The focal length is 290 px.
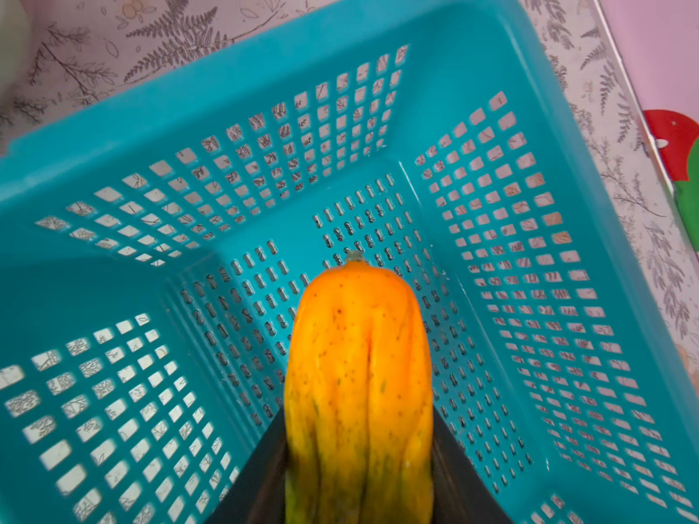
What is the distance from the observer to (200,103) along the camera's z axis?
10.6 cm

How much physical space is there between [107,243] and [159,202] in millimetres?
34

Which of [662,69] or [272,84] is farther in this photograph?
[662,69]

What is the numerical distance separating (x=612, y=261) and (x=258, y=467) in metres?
0.171

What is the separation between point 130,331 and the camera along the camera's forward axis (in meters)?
0.167

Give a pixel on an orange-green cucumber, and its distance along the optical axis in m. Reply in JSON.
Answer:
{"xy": [358, 354], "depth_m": 0.073}

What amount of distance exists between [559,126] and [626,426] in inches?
6.83

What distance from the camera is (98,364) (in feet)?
0.466

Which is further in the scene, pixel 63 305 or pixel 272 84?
pixel 63 305

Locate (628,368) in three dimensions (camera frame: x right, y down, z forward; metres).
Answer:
(0.153, 0.055, 0.158)

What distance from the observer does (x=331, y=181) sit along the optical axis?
0.212 metres

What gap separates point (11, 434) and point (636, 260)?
26.1cm

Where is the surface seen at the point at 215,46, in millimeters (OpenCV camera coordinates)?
(-94, -142, 207)

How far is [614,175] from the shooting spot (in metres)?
0.267

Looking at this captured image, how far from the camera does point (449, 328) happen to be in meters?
0.235

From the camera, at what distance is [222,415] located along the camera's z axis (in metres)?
0.198

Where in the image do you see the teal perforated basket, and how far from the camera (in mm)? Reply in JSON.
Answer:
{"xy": [533, 91], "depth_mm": 133}

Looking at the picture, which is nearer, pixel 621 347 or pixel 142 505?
pixel 142 505

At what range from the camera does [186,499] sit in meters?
0.152
